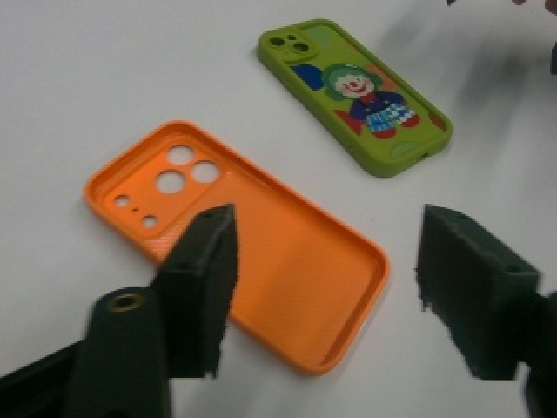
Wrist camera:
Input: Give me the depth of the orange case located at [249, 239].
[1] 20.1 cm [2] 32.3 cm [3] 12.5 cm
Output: [1] 20.1 cm
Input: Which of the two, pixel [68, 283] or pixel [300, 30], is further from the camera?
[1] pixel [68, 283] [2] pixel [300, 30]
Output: [2] pixel [300, 30]
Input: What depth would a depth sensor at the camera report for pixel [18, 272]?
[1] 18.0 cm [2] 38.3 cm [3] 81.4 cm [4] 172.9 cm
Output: [1] 18.0 cm
